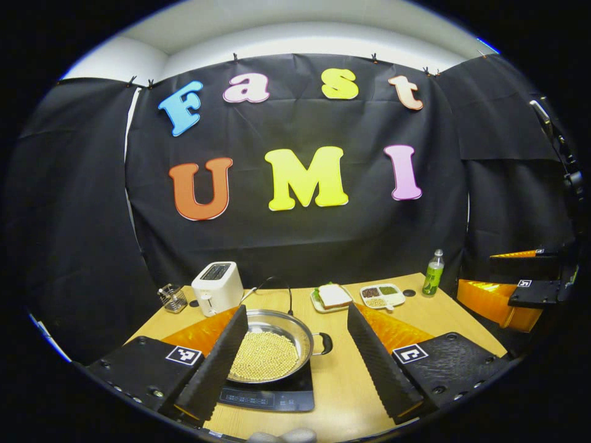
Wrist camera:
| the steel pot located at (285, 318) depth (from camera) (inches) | 17.3 |
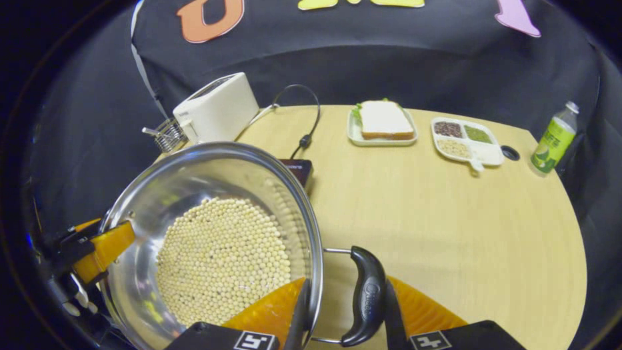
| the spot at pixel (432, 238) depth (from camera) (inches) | 10.1 |
